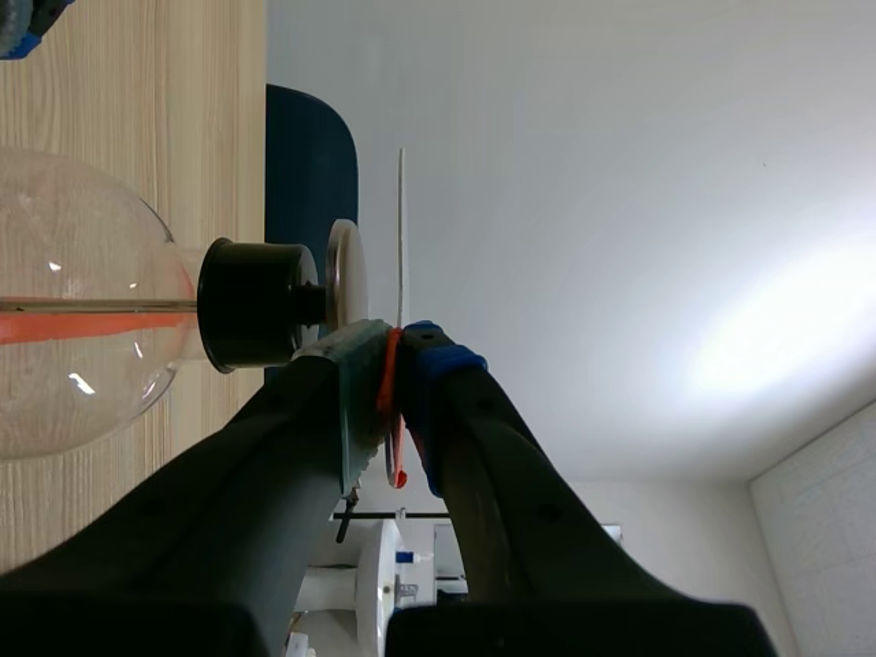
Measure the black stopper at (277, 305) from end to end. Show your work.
Physical span ≈ 3.3 cm
Opposite edges: (197, 305), (325, 305)
Span in pixels = 325 − 197 = 128 px
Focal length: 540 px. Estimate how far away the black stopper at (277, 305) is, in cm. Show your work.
Depth = focal length × physical span / span in pixels = 540 × 3.3 / 128 = 13.9 cm
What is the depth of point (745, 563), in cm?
242.5
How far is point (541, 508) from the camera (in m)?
0.068
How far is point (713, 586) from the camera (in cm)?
238.4
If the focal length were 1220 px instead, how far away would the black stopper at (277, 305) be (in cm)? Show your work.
Depth = focal length × physical span / span in pixels = 1220 × 3.3 / 128 = 31.5 cm
